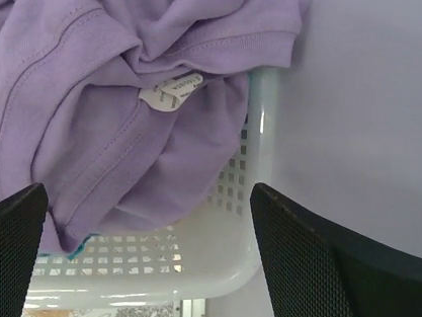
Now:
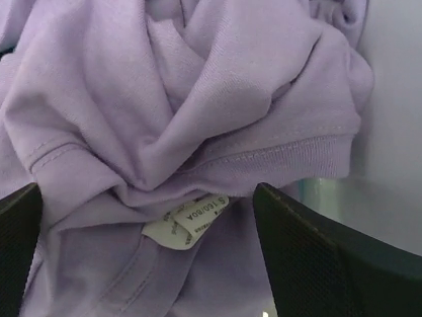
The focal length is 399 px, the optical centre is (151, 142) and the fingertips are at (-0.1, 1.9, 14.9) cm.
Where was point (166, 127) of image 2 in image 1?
[168, 7]
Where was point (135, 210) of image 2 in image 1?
[138, 76]
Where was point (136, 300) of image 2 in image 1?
[132, 149]
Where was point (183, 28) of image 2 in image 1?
out of view
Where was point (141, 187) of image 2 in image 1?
[143, 57]
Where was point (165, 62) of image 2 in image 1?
out of view
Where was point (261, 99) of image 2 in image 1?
out of view
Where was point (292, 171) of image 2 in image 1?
[253, 57]
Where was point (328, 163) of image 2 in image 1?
[278, 54]
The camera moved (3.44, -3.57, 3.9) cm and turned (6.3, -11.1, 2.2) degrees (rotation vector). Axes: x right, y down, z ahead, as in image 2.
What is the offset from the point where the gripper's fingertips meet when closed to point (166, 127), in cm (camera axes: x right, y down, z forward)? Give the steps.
In image 1: (168, 7)
Lens distortion: small
Without the rotation = (168, 7) rotated by (-6.3, 11.1, -2.2) degrees = (241, 50)
Parallax in y = 50 - 127 = -77 px
Pixels from centre = 50 - 142 = -92 px
Depth = (focal length · move down - pixels from centre · move ahead) / parallax = (399 · (-3.57) - (-92) · 3.9) / (-77) = (-1424.43 - (-358.8)) / (-77) = -1065.63 / (-77) = 13.8 cm
Right of the camera = (x - centre x) · depth / focal length = (166 - 151) · 13.8 / 399 = 0.5 cm
Down from the camera = (y - centre y) · depth / focal length = (127 - 142) · 13.8 / 399 = -0.5 cm
Offset = (right, down, depth) - fingertips = (0.5, -0.5, 13.8) - (-0.1, 1.9, 14.9) = (0.6, -2.4, -1.1) cm
Is that point where the fingertips would close? no
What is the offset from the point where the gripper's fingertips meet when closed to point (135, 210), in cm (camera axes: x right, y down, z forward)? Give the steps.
In image 1: (138, 76)
Lens distortion: small
Without the rotation = (138, 76) rotated by (-6.3, 11.1, -2.2) degrees = (214, 119)
Parallax in y = 119 - 210 = -91 px
Pixels from centre = 119 - 142 = -23 px
Depth = (focal length · move down - pixels from centre · move ahead) / parallax = (399 · (-3.57) - (-23) · 3.9) / (-91) = (-1424.43 - (-89.7)) / (-91) = -1334.73 / (-91) = 14.7 cm
Right of the camera = (x - centre x) · depth / focal length = (135 - 151) · 14.7 / 399 = -0.6 cm
Down from the camera = (y - centre y) · depth / focal length = (210 - 142) · 14.7 / 399 = 2.5 cm
Offset = (right, down, depth) - fingertips = (-0.6, 2.5, 14.7) - (-0.1, 1.9, 14.9) = (-0.5, 0.6, -0.2) cm
Is that point where the fingertips would close? yes
